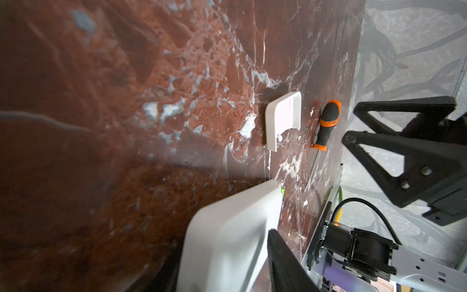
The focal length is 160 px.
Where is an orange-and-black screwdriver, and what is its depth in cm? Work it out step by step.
Position in the image: (331, 112)
Opposite edges: (317, 148), (336, 100)
Size in pixels = sqrt((336 - 317)**2 + (148 - 100)**2) = 52 px
Physical size ~ 7.9 cm
Distance from the camera = focal length * physical size / size in pixels = 160 * 7.9 / 52 = 24.3 cm
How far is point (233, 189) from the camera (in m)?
0.121
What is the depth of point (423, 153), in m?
0.131
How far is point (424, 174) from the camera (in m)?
0.138
